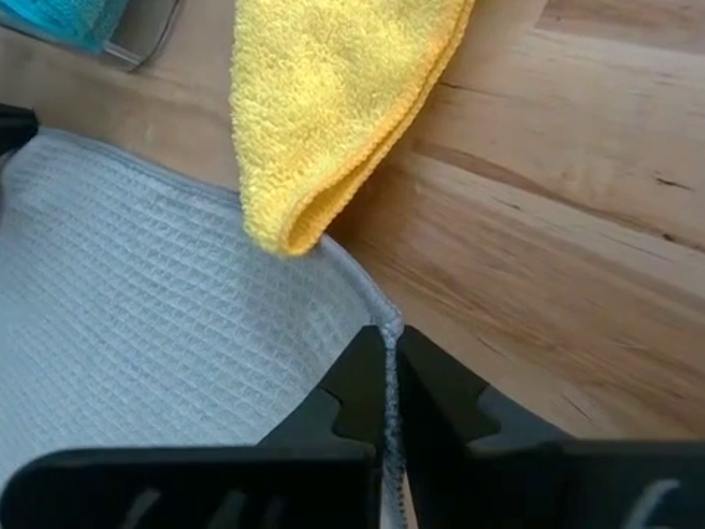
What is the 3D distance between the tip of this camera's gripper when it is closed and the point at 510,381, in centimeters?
4.8

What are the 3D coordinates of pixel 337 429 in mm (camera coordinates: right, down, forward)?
(-2, 21, 61)

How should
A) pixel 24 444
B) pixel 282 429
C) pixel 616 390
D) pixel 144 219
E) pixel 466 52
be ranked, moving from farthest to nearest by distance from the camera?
pixel 24 444 → pixel 144 219 → pixel 466 52 → pixel 616 390 → pixel 282 429

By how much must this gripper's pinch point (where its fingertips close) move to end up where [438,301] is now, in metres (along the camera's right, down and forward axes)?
(0.018, -0.007, 0.042)

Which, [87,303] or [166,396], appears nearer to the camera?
[166,396]

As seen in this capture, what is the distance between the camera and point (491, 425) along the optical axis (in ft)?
0.207

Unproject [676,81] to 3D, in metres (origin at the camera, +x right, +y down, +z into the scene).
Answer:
(0.084, -0.047, 0.124)

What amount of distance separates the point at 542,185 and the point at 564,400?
6.0cm

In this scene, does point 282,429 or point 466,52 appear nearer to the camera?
point 282,429

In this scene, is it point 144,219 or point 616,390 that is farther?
point 144,219

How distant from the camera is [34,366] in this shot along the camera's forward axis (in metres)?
0.271

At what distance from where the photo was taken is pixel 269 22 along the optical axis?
0.172 meters

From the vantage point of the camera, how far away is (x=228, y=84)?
21.2cm

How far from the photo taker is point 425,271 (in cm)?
15.4

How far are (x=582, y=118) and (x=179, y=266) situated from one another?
0.170 meters

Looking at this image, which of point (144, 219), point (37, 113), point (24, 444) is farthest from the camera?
point (37, 113)

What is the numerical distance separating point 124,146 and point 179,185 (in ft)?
0.181

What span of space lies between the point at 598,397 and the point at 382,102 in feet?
0.345

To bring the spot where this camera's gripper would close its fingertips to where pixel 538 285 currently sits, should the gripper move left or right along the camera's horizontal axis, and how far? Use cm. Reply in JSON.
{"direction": "right", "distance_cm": 4.4}

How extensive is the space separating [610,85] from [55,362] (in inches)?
11.36

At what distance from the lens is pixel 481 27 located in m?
0.153

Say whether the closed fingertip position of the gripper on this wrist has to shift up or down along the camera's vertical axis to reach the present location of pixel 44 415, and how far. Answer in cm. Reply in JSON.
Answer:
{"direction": "down", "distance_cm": 6.5}

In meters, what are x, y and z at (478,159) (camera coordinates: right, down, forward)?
(0.039, -0.033, 0.149)

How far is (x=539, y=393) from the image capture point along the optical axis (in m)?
0.133

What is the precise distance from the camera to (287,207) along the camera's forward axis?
153 millimetres

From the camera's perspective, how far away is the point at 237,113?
0.567ft

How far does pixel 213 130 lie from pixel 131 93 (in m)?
0.073
